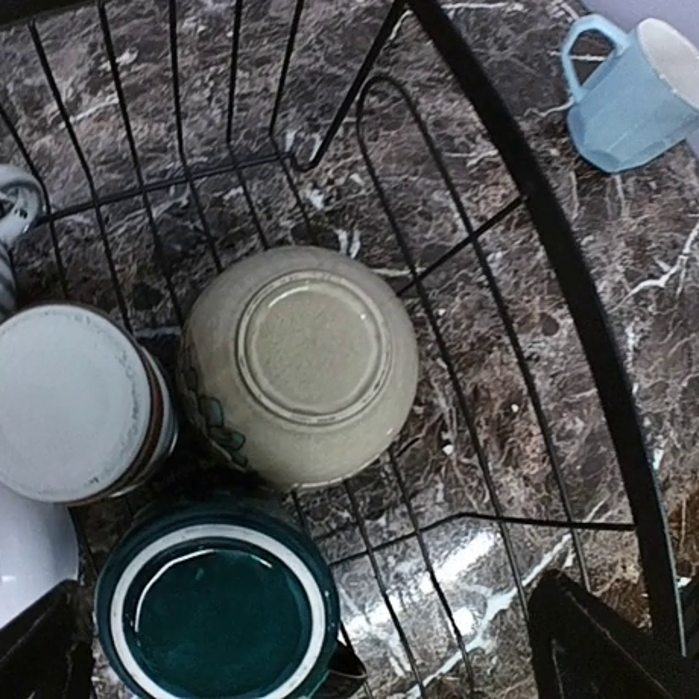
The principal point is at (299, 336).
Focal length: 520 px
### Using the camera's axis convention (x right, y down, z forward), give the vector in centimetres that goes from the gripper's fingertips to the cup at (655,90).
(22.2, -20.9, 15.9)

